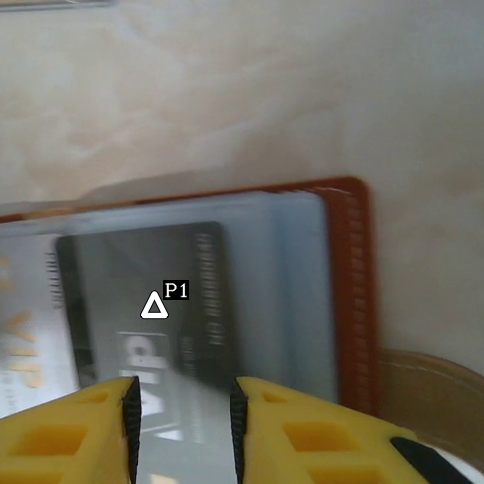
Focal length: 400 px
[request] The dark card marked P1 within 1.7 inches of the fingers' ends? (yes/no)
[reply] Yes.
